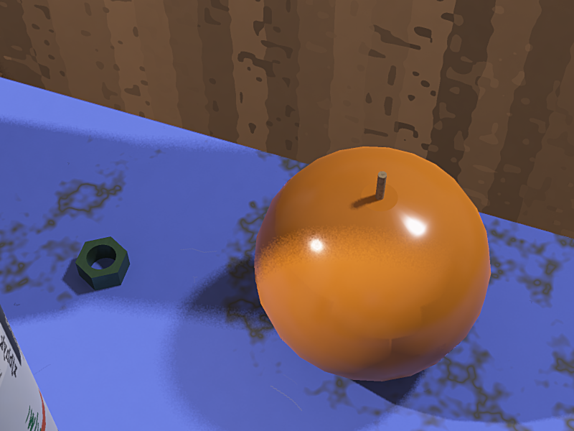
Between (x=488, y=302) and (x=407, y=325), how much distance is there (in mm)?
74

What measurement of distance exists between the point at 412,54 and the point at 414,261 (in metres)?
0.495

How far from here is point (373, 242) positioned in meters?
0.269

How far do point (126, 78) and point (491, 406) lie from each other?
25.42 inches

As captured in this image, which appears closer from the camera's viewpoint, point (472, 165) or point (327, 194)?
point (327, 194)

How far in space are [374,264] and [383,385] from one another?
6.5cm

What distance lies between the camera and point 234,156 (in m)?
0.376

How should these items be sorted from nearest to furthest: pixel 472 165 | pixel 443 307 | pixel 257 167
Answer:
pixel 443 307 → pixel 257 167 → pixel 472 165

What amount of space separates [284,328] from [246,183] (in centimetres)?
9.3

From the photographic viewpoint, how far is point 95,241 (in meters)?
0.340

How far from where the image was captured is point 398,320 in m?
0.270

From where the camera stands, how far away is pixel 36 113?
15.34 inches

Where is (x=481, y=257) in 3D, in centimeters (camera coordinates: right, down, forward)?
(5.8, 1.3, 28.4)

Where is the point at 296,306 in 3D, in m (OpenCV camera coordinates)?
(0.003, 0.027, 0.278)

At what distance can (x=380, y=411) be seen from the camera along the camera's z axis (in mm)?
310

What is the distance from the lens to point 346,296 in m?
0.269

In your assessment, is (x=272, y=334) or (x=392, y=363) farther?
(x=272, y=334)

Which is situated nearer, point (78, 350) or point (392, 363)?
point (392, 363)

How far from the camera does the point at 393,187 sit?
0.278 meters

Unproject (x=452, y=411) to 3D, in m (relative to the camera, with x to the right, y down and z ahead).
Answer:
(0.054, 0.064, 0.310)

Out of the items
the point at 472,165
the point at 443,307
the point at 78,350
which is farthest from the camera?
the point at 472,165

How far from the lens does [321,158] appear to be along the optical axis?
300 mm

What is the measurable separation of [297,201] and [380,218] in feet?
0.088
